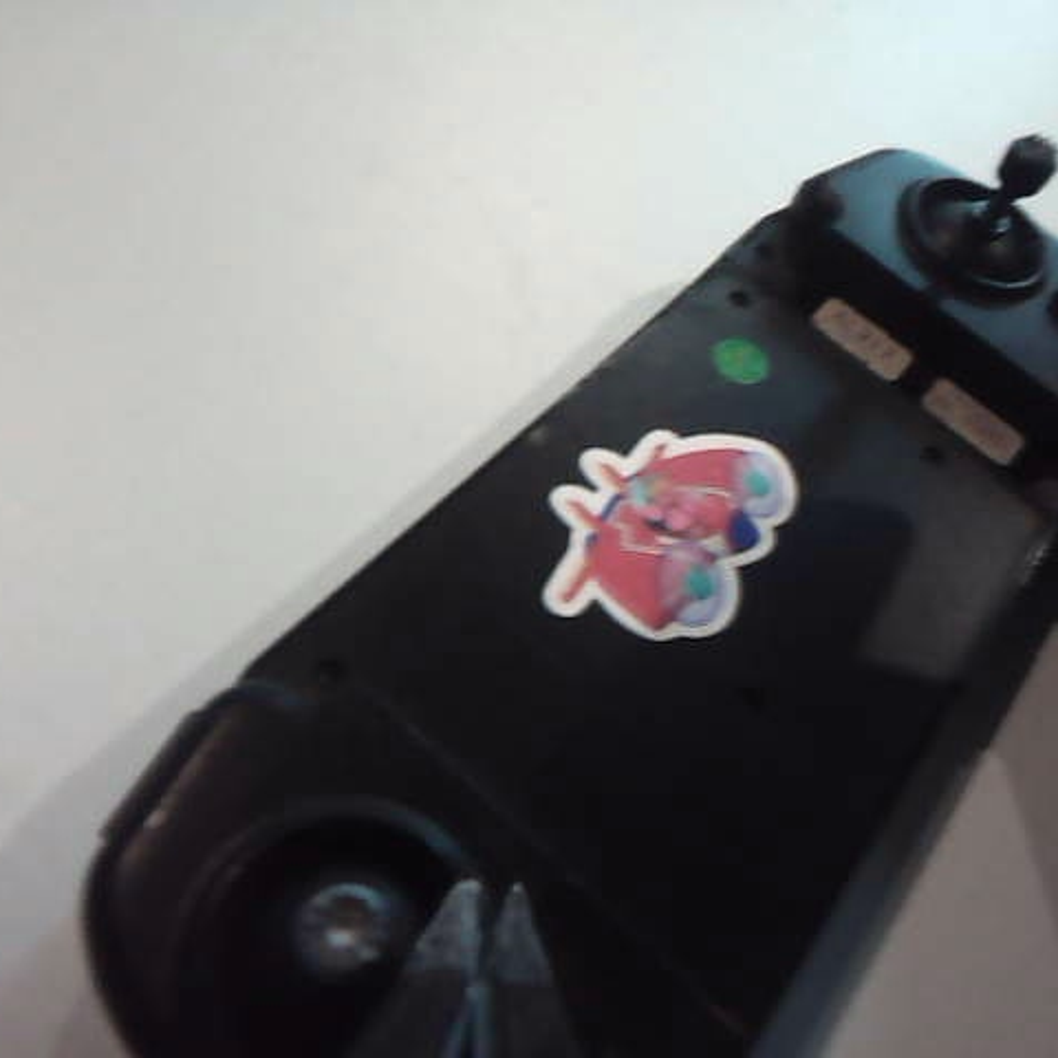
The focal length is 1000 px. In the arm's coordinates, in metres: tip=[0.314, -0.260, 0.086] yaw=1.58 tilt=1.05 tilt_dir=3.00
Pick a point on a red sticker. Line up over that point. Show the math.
Red sticker: pixel (677, 512)
Spot straight below the gripper: (413, 989)
Offset right in the image ≈ 0.032 m
Offset up in the image ≈ 0.069 m
Image right, in the arm's axes = (cos(yaw), sin(yaw)) = (cos(1.58), sin(1.58)) = (-0.009, 1.000)
Image up, in the arm's axes = (-sin(yaw), cos(yaw)) = (-1.000, -0.009)
Move = offset right · image right + offset up · image up = 0.032 · (-0.009, 1.000) + 0.069 · (-1.000, -0.009) = (-0.069, 0.031) m
Target = tip + move = (0.314, -0.260) + (-0.069, 0.031) = (0.245, -0.229) m
Distance to move = √((-0.069)² + 0.031²) = 0.076 m
Already lined up (within 0.02 m)? 0.076 ≥ 0.02, so no
